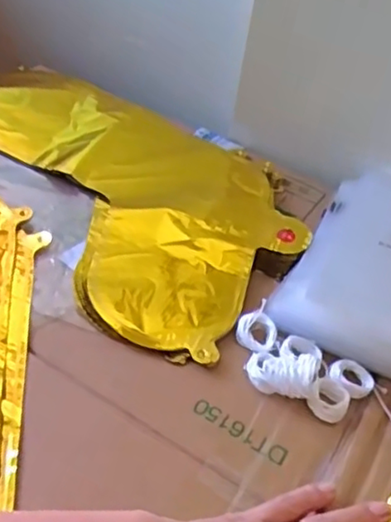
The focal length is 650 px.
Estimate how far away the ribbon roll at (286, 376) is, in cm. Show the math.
Edges: (246, 373), (318, 376)
True size ≈ 4.6 cm
Apparent size = √((318 - 246)² + (376 - 373)²) = 72 px
Depth = focal length · true size / apparent size = 650 · 4.6 / 72 = 41.5 cm
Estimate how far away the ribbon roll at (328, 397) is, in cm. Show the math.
Edges: (309, 392), (345, 414)
True size ≈ 2.7 cm
Apparent size = √((345 - 309)² + (414 - 392)²) = 42 px
Depth = focal length · true size / apparent size = 650 · 2.7 / 42 = 41.8 cm
